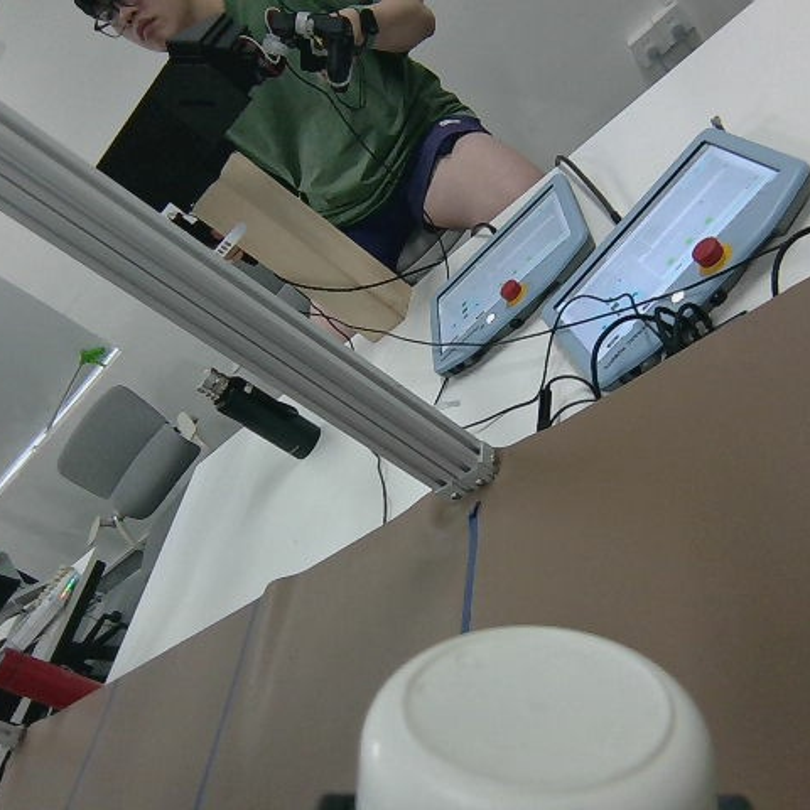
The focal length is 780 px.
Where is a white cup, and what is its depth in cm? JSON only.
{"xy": [508, 718], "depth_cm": 14.2}
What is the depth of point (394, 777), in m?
0.14
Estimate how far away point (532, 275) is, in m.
1.06
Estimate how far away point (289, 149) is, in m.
1.65
